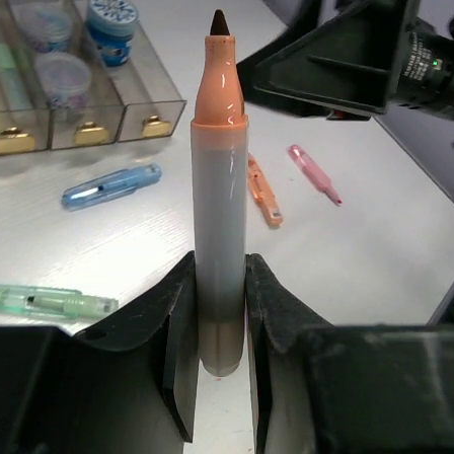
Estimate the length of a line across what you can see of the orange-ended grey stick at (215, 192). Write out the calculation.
Physical size ≈ 1.3 cm
Edges: (193, 192), (245, 193)
Size in the image = √((245 − 193)² + (193 − 192)²) = 52 px
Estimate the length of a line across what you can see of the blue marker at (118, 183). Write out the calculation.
Physical size ≈ 11.7 cm
Edges: (62, 201), (161, 171)
Size in the image = √((161 − 62)² + (201 − 171)²) = 103 px
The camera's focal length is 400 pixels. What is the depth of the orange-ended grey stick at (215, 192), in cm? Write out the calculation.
Depth = focal length × physical size / size in the image = 400 × 1.3 / 52 = 10.0 cm
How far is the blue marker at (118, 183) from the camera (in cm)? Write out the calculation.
Depth = focal length × physical size / size in the image = 400 × 11.7 / 103 = 45.4 cm
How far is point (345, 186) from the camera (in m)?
0.637
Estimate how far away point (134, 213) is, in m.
0.452
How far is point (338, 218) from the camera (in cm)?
59.1
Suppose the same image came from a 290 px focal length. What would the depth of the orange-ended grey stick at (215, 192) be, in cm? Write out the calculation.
Depth = focal length × physical size / size in the image = 290 × 1.3 / 52 = 7.2 cm
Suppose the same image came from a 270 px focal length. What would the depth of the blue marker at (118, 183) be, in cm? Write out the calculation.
Depth = focal length × physical size / size in the image = 270 × 11.7 / 103 = 30.7 cm
